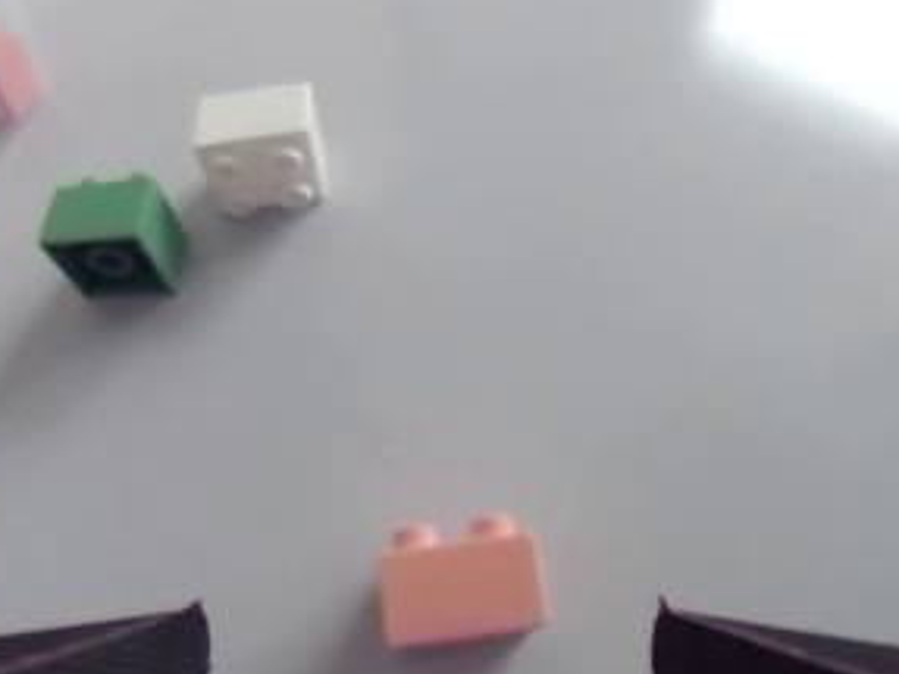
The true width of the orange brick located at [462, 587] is 0.019 meters.
